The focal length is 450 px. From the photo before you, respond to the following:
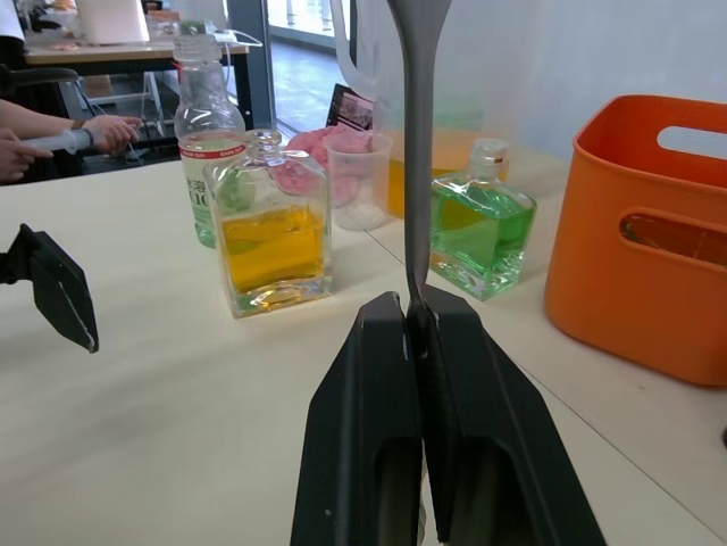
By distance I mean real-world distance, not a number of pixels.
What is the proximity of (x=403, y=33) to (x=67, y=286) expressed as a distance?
0.573 feet

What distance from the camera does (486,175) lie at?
381 millimetres

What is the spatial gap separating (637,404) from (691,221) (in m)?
0.13

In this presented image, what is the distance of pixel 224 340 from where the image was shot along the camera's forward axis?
0.35m

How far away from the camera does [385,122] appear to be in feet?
1.67

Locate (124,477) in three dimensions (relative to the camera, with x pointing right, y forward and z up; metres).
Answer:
(-0.134, 0.248, -0.117)

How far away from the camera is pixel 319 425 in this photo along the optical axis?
65 millimetres

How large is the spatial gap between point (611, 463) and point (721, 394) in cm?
11.9

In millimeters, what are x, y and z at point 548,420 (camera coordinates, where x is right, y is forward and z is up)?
(27, 64, -22)

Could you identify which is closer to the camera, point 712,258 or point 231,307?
point 712,258

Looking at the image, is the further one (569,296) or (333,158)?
(333,158)

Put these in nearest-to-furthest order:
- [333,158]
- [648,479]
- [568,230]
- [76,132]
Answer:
[648,479] → [568,230] → [333,158] → [76,132]

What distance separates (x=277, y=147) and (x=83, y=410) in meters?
0.23

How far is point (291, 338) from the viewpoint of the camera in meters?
0.35

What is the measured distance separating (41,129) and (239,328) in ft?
2.67

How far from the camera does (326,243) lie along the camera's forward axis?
380 mm

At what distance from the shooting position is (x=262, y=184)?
0.34m

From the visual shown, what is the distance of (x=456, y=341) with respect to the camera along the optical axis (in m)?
0.07

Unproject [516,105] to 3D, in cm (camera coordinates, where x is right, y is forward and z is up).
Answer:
(17.0, 48.9, 18.2)

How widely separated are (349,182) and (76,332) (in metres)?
0.34

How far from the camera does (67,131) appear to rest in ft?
2.96

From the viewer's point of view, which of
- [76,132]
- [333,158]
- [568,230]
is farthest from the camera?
[76,132]

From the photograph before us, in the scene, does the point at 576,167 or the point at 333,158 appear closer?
the point at 576,167
